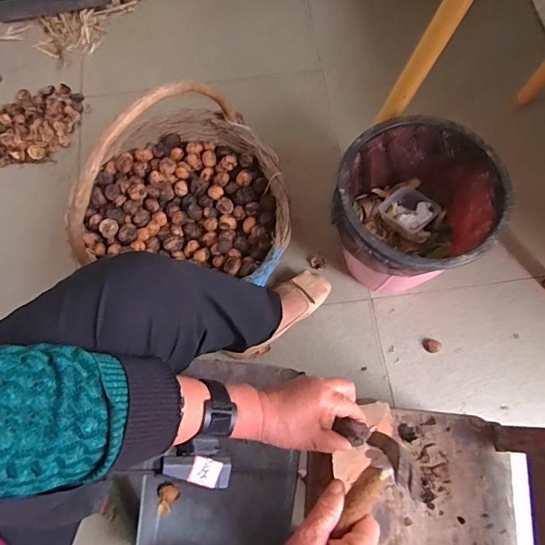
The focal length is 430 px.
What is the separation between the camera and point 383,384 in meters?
0.838

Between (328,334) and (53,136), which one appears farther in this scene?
(53,136)

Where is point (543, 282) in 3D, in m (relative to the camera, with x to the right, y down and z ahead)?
(0.560, 0.022, 0.892)

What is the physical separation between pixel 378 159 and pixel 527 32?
2.079 ft

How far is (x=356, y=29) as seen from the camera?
3.931 ft

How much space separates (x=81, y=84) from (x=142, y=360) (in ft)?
3.218

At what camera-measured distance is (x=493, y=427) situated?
0.577m

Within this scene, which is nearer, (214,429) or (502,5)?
(214,429)

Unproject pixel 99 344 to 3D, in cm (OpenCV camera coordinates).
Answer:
(-15.0, 6.2, 37.5)

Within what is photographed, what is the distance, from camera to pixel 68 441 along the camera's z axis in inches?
12.67

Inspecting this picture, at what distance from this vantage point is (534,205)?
1.150 metres

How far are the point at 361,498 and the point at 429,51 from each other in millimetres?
616

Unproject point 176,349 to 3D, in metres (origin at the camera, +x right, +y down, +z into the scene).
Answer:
(-0.097, 0.078, 0.437)

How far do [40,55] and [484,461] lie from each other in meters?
1.347

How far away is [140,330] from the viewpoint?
1.312 ft

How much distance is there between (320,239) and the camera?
0.966 meters

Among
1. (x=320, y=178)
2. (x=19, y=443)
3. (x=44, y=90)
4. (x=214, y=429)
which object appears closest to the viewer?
(x=19, y=443)

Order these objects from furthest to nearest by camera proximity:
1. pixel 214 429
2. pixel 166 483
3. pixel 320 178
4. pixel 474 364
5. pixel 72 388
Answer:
pixel 320 178 > pixel 474 364 > pixel 166 483 > pixel 214 429 > pixel 72 388

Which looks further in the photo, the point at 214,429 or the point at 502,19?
the point at 502,19

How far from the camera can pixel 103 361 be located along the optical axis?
1.143 ft

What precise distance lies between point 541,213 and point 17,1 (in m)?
1.521

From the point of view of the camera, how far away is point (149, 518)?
0.740 meters

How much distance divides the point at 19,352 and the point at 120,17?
1205 millimetres
